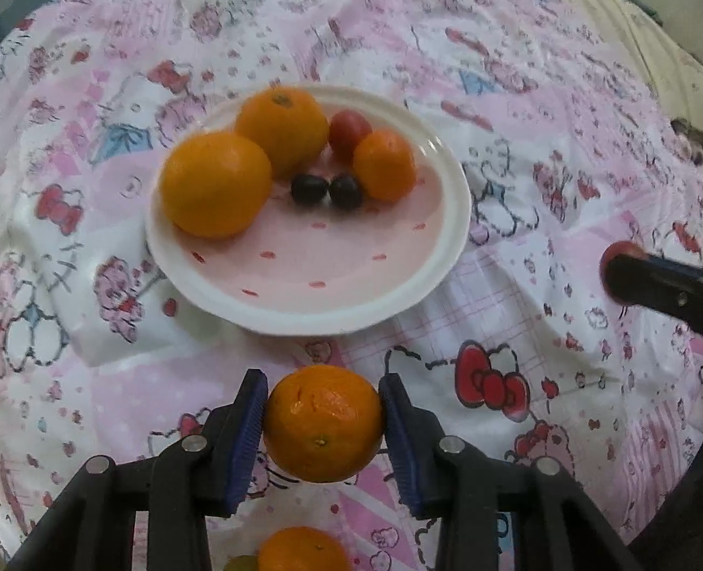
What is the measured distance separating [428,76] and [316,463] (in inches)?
12.41

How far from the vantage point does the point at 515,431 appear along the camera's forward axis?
0.533 ft

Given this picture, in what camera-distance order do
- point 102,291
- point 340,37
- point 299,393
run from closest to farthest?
point 299,393
point 102,291
point 340,37

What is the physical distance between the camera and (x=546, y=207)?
0.24m

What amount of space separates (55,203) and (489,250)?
11.69 inches

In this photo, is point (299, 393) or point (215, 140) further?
point (215, 140)

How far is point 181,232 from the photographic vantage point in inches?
6.83

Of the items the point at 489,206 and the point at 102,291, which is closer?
the point at 102,291

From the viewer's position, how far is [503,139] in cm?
23.9

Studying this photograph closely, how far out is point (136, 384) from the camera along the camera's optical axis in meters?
0.14

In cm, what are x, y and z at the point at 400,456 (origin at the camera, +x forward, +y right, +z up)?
(8.3, 1.4, -4.7)

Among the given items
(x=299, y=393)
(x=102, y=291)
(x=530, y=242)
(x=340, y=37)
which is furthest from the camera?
(x=340, y=37)

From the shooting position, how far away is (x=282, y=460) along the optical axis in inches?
3.82

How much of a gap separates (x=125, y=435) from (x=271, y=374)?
8.7 cm

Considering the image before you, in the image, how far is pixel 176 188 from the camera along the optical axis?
0.500 feet

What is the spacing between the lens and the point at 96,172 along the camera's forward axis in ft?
0.59

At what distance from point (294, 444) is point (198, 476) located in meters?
0.04

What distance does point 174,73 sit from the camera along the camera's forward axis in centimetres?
22.6

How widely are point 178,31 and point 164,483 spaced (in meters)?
0.44

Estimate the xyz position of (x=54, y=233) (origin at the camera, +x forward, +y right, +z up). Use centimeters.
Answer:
(15.3, -19.4, 3.7)

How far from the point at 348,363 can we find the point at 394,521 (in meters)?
0.09

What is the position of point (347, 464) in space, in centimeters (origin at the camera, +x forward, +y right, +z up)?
(9.5, 0.0, -5.7)

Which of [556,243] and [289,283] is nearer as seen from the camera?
[289,283]
